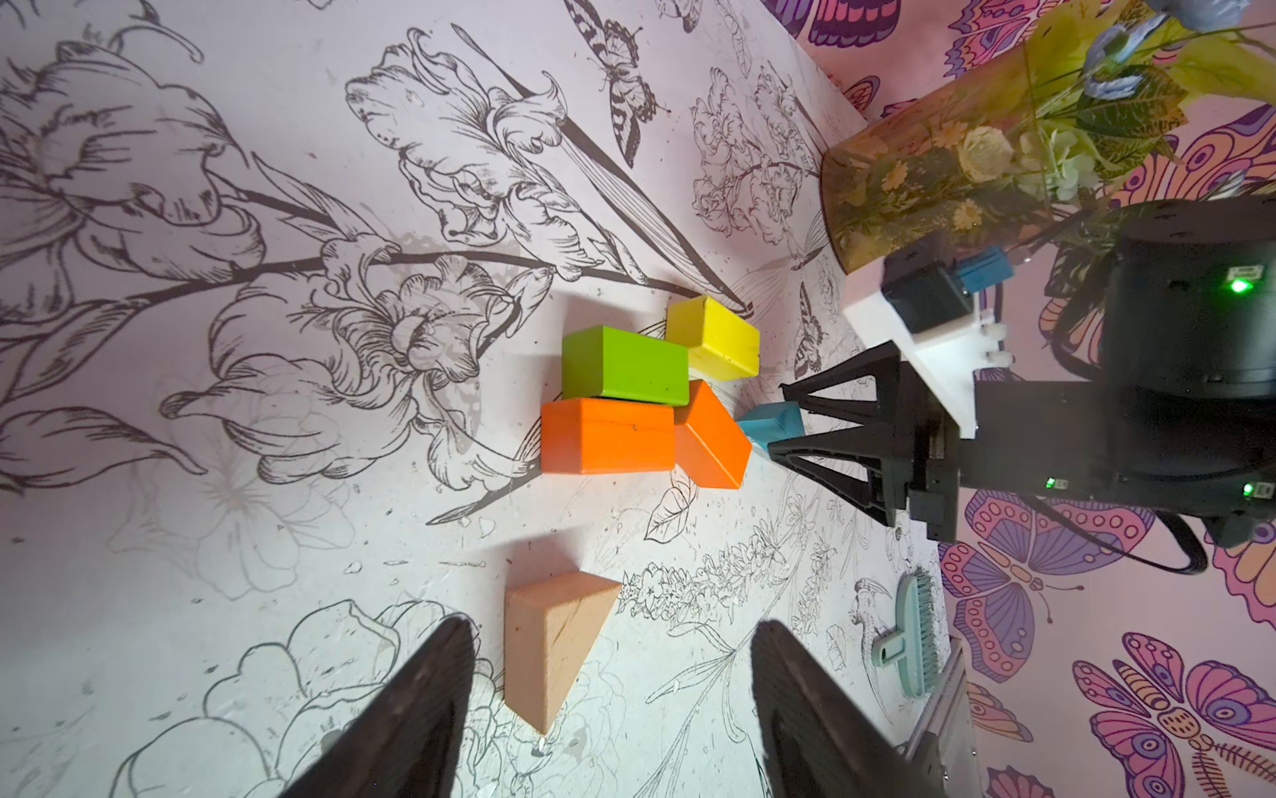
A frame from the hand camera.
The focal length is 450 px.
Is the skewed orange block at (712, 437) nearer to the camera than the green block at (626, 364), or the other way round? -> The green block.
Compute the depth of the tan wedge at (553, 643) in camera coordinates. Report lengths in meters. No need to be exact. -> 0.16 meters.
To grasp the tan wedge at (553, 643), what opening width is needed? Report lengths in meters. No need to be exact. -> 0.04 meters.
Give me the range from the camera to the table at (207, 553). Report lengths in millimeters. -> 125 millimeters.
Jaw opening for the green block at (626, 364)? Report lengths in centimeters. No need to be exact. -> 3 centimeters.
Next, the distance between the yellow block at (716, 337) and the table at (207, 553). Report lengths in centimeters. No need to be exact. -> 23 centimeters.
